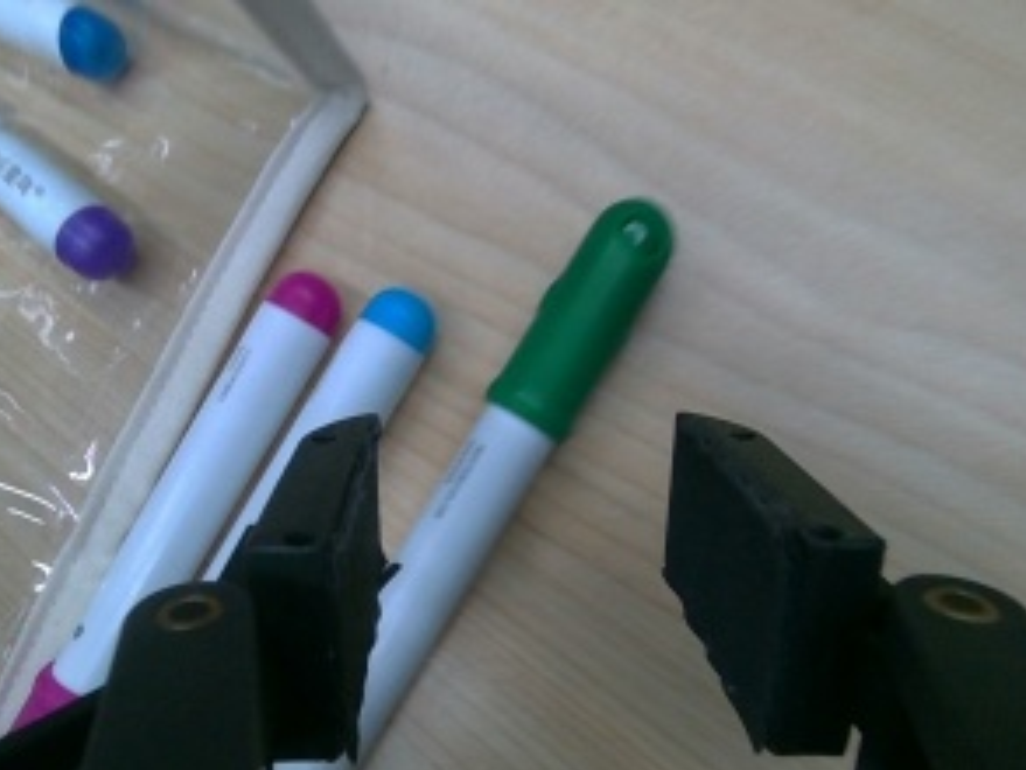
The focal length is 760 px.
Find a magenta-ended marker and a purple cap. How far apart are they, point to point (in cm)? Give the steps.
Magenta-ended marker: pixel (274, 358), depth ≈ 14.4 cm
Purple cap: pixel (92, 239), depth ≈ 15.2 cm
Offset across the image ≈ 4.6 cm
Depth offset = 15.2 - 14.4 = 0.8 cm
Straight-line distance = √(offset across the image² + depth offset²) = √(4.6² + 0.8²) = 4.7 cm
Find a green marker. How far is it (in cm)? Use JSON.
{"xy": [593, 302], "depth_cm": 13.8}
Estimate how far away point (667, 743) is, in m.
0.138
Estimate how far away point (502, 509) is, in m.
0.137
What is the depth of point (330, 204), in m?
0.162
